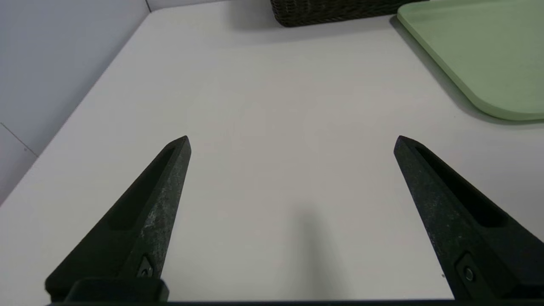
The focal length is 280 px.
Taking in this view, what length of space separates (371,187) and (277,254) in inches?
3.51

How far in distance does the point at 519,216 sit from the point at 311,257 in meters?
0.143

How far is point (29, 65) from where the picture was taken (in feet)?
0.953

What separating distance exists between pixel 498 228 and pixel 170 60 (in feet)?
1.371

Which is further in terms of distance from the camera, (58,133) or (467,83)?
(58,133)

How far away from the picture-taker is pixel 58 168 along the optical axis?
0.894 feet

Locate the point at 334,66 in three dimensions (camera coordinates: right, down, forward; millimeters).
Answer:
(79, -103, 335)

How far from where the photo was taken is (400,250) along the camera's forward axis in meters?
0.177

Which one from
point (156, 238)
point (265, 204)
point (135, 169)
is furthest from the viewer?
point (135, 169)

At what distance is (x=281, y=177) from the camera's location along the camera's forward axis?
0.755 ft

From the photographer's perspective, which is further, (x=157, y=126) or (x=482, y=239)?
(x=157, y=126)

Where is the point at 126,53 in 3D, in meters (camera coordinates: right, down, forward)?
(-0.230, -0.156, 0.436)

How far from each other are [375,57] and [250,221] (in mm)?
257

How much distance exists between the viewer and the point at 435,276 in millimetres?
164

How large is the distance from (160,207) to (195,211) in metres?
0.136

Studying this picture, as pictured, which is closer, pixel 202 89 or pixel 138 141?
pixel 138 141

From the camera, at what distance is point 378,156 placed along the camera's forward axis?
0.762 feet

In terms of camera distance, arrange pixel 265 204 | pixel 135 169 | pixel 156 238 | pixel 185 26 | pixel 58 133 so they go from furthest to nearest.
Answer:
pixel 185 26 → pixel 58 133 → pixel 135 169 → pixel 265 204 → pixel 156 238

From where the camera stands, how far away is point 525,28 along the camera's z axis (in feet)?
1.093

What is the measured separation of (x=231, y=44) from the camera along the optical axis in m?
0.410

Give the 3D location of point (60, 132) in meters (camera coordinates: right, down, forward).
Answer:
(-0.240, -0.021, 0.312)

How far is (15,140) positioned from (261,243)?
10.61 inches

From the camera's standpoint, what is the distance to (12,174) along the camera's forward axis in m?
0.265
